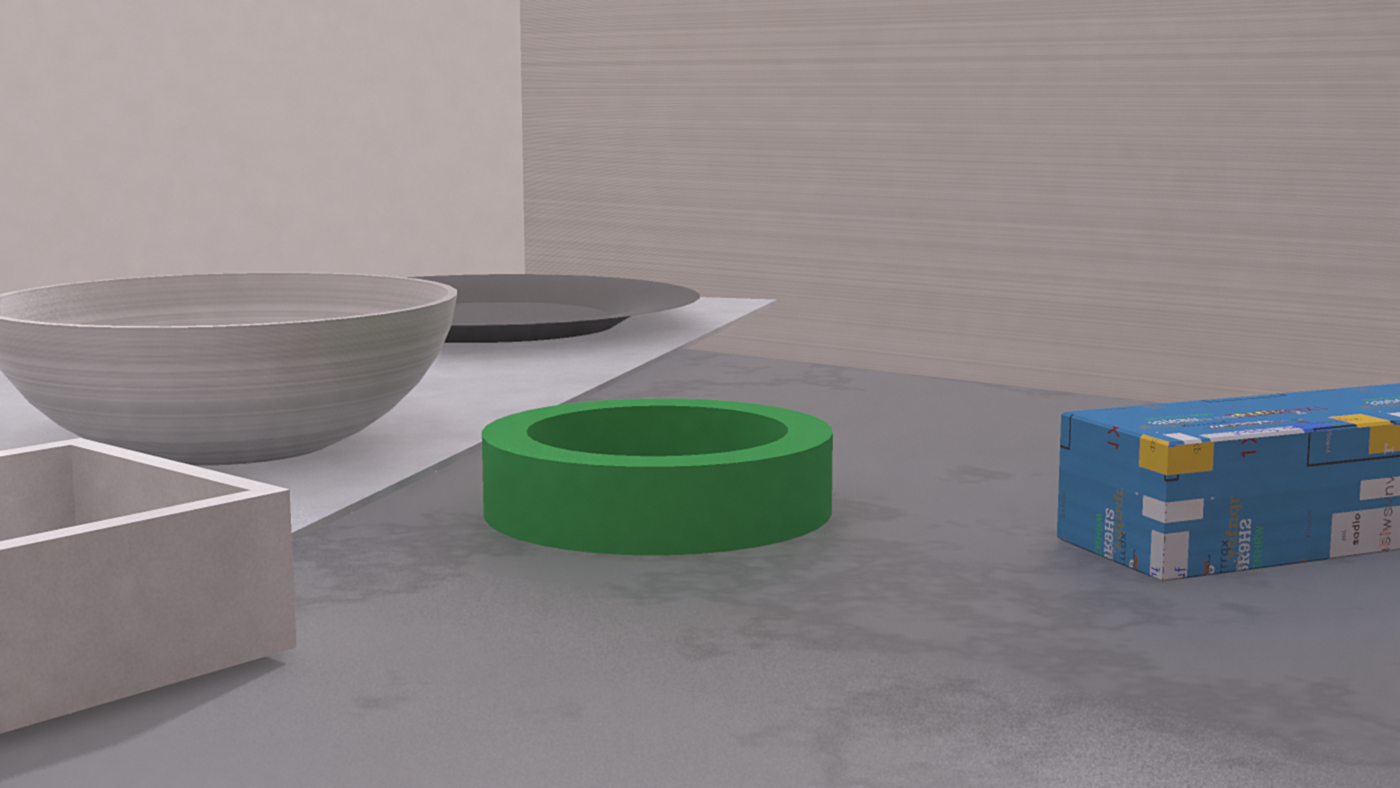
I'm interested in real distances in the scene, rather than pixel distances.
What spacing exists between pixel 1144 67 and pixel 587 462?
599 millimetres

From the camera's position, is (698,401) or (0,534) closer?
(0,534)

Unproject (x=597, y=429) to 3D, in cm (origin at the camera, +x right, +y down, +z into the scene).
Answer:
(-3.2, 1.1, 53.7)

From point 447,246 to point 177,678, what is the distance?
416.5cm

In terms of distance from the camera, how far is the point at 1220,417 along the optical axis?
0.459 meters

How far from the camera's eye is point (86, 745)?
1.070 ft

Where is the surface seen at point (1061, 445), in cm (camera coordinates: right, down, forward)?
(9.8, 1.4, 46.9)

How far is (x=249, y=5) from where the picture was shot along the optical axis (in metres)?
4.014

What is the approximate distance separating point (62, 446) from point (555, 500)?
0.409 feet

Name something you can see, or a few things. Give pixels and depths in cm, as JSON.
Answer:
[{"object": "bowl", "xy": [223, 368], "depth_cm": 51.2}]

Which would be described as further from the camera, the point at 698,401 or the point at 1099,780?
the point at 698,401

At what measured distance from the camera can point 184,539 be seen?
0.351m

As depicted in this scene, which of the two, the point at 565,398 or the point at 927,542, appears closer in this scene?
the point at 927,542

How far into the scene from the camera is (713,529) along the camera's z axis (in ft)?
1.508

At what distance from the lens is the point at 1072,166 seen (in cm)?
98.8

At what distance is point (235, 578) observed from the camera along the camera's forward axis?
361 mm

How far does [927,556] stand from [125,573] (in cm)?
20.8

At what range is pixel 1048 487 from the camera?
1.758ft
